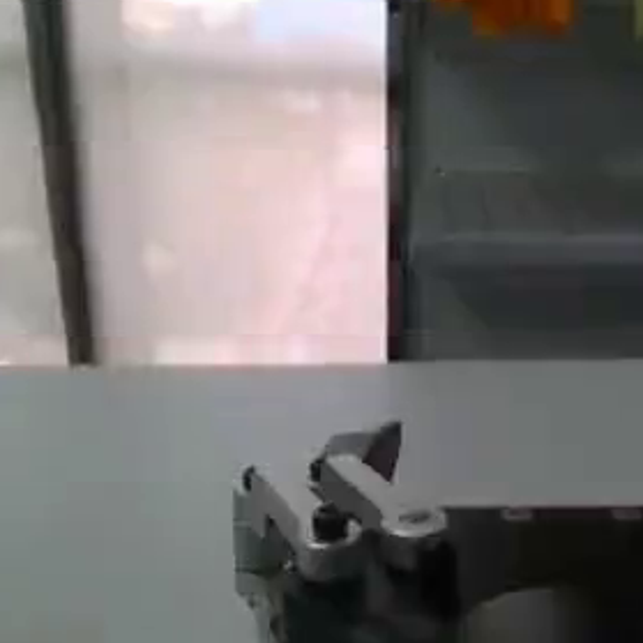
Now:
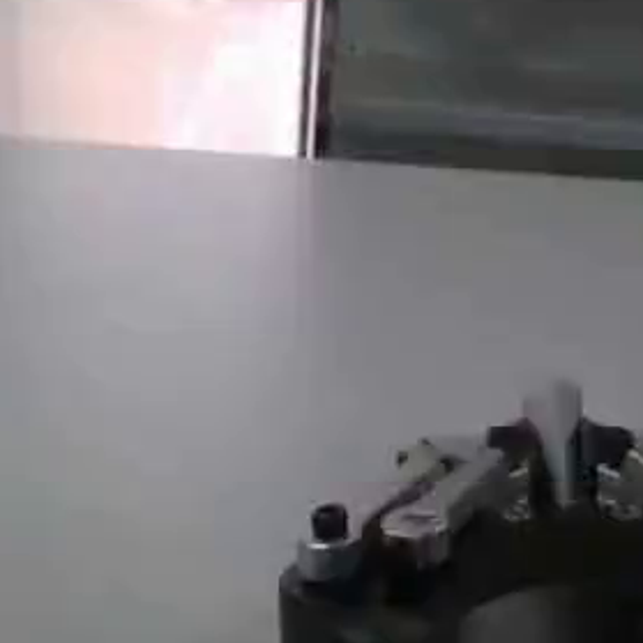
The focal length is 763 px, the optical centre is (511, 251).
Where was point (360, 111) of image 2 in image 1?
[438, 245]
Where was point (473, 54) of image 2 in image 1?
[564, 164]
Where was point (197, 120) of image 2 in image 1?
[297, 248]
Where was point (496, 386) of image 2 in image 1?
out of view
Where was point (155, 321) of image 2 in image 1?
out of view
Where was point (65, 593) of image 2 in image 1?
out of view
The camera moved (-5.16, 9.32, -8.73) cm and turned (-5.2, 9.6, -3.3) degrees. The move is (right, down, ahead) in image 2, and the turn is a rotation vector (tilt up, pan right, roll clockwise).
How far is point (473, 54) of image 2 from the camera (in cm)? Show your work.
Match in image 1: (564, 164)
Lens distortion: small
Corrected for the turn = (564, 164) rotated by (5.2, -9.6, 3.3) degrees = (443, 92)
Disparity in y = 92 - 54 = 38 px
Pixels from centre = 92 - 251 = -159 px
Depth = (focal length * move down - pixels from centre * move ahead) / disparity = (763 * 9.32 - (-159) * (-8.73)) / 38 = (7111.16 - 1388.07) / 38 = 5723.09 / 38 = 150.6 cm
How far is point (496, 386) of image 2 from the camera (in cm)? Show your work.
Match in image 1: out of view, so can't triangulate
Depth ~ 32.3 cm
